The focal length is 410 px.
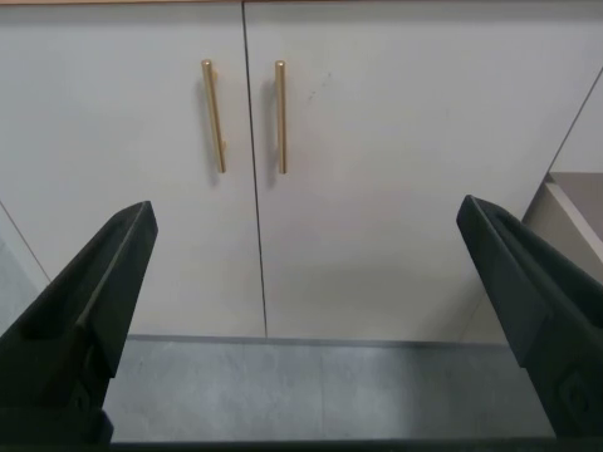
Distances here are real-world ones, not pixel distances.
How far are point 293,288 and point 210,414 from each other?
324 millimetres

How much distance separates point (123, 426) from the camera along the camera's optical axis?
2.525 feet

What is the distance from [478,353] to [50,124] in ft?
3.012

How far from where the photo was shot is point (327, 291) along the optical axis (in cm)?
72.5

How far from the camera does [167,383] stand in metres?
0.834

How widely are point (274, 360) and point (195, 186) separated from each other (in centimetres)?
48.5

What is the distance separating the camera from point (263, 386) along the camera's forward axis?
84.5 centimetres

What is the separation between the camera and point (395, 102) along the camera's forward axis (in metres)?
0.479

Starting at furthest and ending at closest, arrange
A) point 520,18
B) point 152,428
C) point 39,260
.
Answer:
point 152,428
point 39,260
point 520,18

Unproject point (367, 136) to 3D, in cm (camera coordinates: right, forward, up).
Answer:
(7.9, 50.9, 11.0)

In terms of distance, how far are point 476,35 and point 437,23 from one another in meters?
0.044

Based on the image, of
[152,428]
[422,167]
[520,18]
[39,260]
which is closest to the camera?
[520,18]

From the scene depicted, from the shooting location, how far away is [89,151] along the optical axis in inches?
20.01

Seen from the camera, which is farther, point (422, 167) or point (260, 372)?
point (260, 372)

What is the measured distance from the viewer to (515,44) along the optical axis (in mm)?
437

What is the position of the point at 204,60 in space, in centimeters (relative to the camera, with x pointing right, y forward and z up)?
(-10.2, 42.4, 17.2)

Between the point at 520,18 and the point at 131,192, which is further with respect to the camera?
the point at 131,192

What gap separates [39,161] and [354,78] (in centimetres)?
41.1

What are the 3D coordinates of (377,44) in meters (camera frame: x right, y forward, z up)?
(0.077, 0.431, 0.187)

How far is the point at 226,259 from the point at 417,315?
1.237 feet

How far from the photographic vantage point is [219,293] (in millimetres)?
717

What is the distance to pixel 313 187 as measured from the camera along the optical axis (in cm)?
56.4
